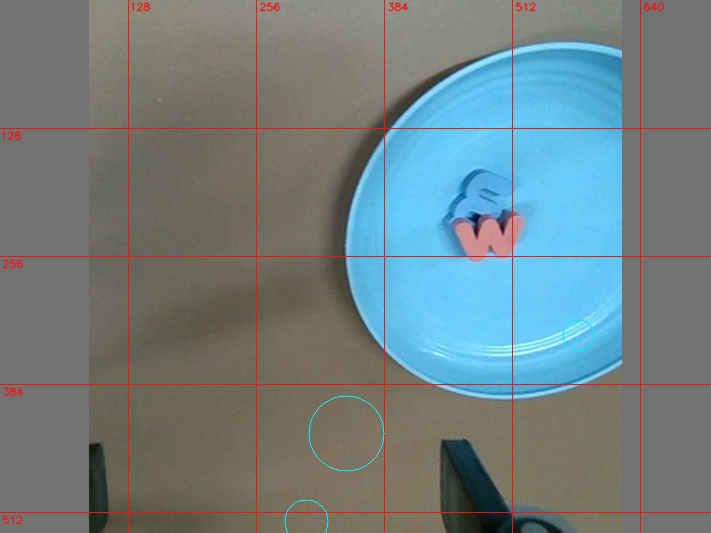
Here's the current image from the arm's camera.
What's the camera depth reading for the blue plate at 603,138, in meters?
0.296

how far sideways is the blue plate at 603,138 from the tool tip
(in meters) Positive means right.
0.165

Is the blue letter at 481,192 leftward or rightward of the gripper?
right

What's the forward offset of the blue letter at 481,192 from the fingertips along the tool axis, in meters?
0.149

